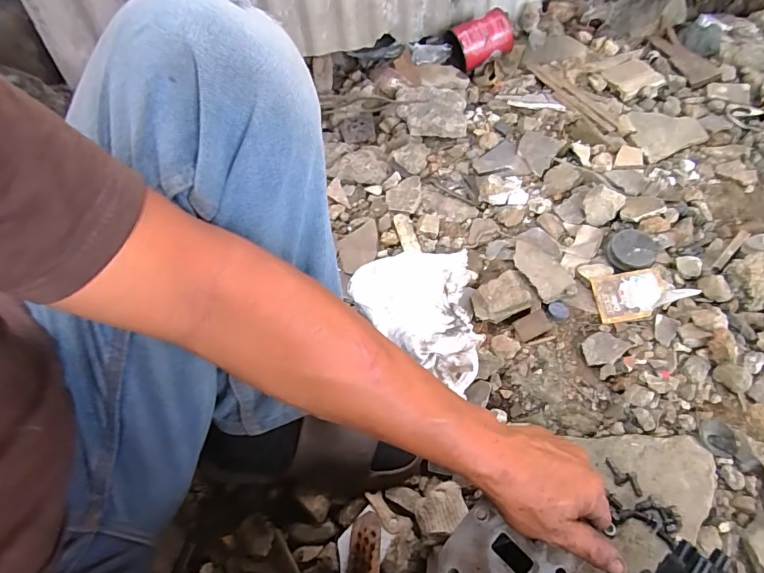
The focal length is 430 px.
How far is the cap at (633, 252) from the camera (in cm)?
67.4
